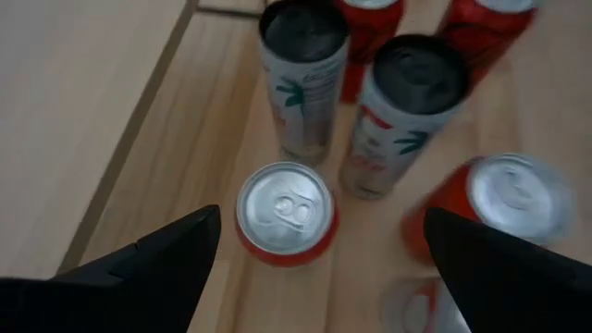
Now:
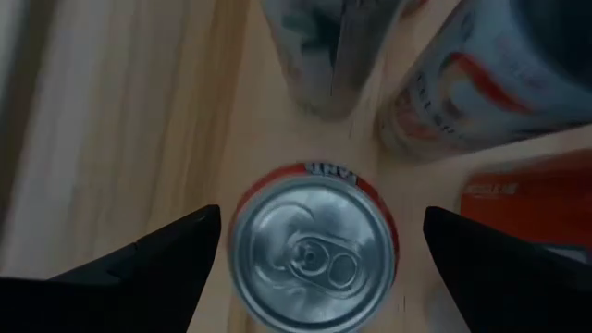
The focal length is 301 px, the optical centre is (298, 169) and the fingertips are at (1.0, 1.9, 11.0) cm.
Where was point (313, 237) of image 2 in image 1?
[289, 197]
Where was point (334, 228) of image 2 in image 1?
[297, 190]
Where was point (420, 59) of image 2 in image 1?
[356, 120]
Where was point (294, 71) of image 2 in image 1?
[282, 121]
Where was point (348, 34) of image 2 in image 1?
[309, 96]
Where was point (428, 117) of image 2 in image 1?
[362, 150]
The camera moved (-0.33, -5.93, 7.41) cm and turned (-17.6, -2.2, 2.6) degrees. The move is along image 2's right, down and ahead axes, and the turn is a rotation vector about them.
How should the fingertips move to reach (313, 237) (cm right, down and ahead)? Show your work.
In image 1: (289, 197)
Lens distortion: small
Without the rotation = (289, 197) rotated by (17.6, 2.2, -2.6) degrees = (300, 104)
Parallax in y = 104 - 237 = -133 px
Pixels from centre = 104 - 169 = -65 px
Depth = (focal length × move down - pixels from centre × move ahead) / parallax = (301 × (-5.93) - (-65) × 7.41) / (-133) = (-1784.93 - (-481.65)) / (-133) = -1303.28 / (-133) = 9.8 cm
Right of the camera = (x - centre x) × depth / focal length = (313 - 298) × 9.8 / 301 = 0.5 cm
Down from the camera = (y - centre y) × depth / focal length = (237 - 169) × 9.8 / 301 = 2.2 cm
From the fingertips = (right, down, depth) - fingertips = (0.5, 2.2, 9.8) - (1.0, 1.9, 11.0) = (-0.5, 0.3, -1.2) cm
Between the fingers? yes
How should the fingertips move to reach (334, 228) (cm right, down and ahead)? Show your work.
In image 1: (297, 190)
Lens distortion: small
Without the rotation = (297, 190) rotated by (17.6, 2.2, -2.6) degrees = (308, 96)
Parallax in y = 96 - 228 = -132 px
Pixels from centre = 96 - 169 = -73 px
Depth = (focal length × move down - pixels from centre × move ahead) / parallax = (301 × (-5.93) - (-73) × 7.41) / (-132) = (-1784.93 - (-540.93)) / (-132) = -1244 / (-132) = 9.4 cm
Right of the camera = (x - centre x) × depth / focal length = (334 - 298) × 9.4 / 301 = 1.1 cm
Down from the camera = (y - centre y) × depth / focal length = (228 - 169) × 9.4 / 301 = 1.8 cm
From the fingertips = (right, down, depth) - fingertips = (1.1, 1.8, 9.4) - (1.0, 1.9, 11.0) = (0.1, -0.1, -1.6) cm
Between the fingers? yes
